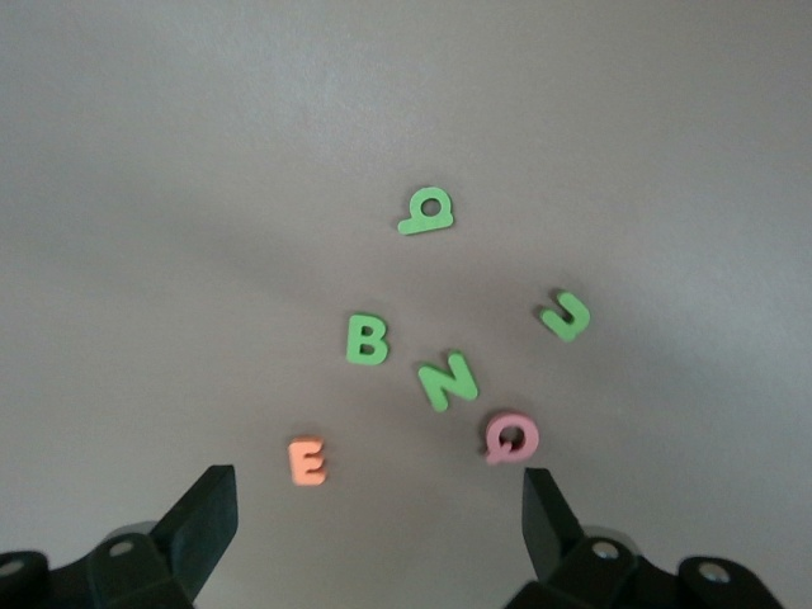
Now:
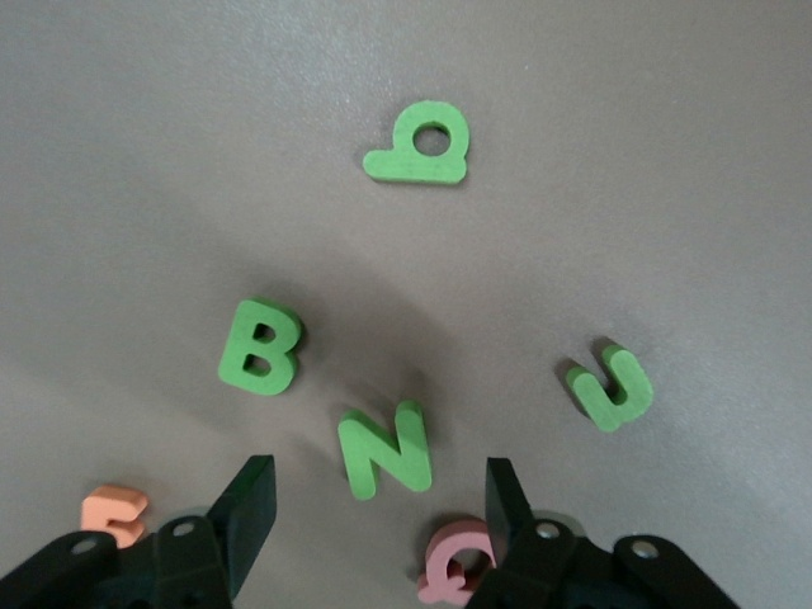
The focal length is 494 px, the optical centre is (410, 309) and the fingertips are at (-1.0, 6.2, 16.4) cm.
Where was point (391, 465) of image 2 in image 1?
[452, 388]
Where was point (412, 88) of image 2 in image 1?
[415, 183]
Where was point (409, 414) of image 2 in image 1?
[455, 357]
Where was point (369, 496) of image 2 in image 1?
[444, 409]
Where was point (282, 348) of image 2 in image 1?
[378, 336]
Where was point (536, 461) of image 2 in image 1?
[534, 368]
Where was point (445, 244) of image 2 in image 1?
[452, 258]
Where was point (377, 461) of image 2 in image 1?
[444, 387]
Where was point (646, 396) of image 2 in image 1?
[585, 315]
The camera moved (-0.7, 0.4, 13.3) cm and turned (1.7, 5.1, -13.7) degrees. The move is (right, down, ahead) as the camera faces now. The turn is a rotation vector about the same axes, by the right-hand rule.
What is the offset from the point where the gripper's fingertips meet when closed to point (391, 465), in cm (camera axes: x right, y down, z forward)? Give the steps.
Match in image 1: (452, 388)
Lens distortion: small
Corrected for the turn = (452, 388) rotated by (-1.7, -5.1, 13.7) degrees = (387, 405)
Parallax in y = 405 - 465 = -60 px
Pixels from centre = 405 - 309 = 96 px
Depth = (focal length * move down - pixels from centre * move ahead) / parallax = (494 * 0.4 - 96 * 13.3) / (-60) = (197.6 - 1276.8) / (-60) = -1079.2 / (-60) = 18.0 cm
Right of the camera = (x - centre x) * depth / focal length = (391 - 410) * 18.0 / 494 = -0.7 cm
Down from the camera = (y - centre y) * depth / focal length = (465 - 309) * 18.0 / 494 = 5.7 cm
From the fingertips = (right, down, depth) - fingertips = (-0.7, 5.7, 18.0) - (-1.0, 6.2, 16.4) = (0.3, -0.5, 1.6) cm
If I closed now, would that point be between the fingertips? no
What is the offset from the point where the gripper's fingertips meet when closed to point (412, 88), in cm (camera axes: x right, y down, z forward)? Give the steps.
Match in image 1: (415, 183)
Lens distortion: small
Corrected for the turn = (415, 183) rotated by (-1.7, -5.1, 13.7) degrees = (399, 198)
Parallax in y = 198 - 88 = 110 px
Pixels from centre = 198 - 309 = -111 px
Depth = (focal length * move down - pixels from centre * move ahead) / parallax = (494 * 0.4 - (-111) * 13.3) / 110 = (197.6 - (-1476.3)) / 110 = 1673.9 / 110 = 15.2 cm
Right of the camera = (x - centre x) * depth / focal length = (412 - 410) * 15.2 / 494 = 0.1 cm
Down from the camera = (y - centre y) * depth / focal length = (88 - 309) * 15.2 / 494 = -6.8 cm
From the fingertips = (right, down, depth) - fingertips = (0.1, -6.8, 15.2) - (-1.0, 6.2, 16.4) = (1.1, -13.0, -1.2) cm
If I closed now, would that point be between the fingertips? no
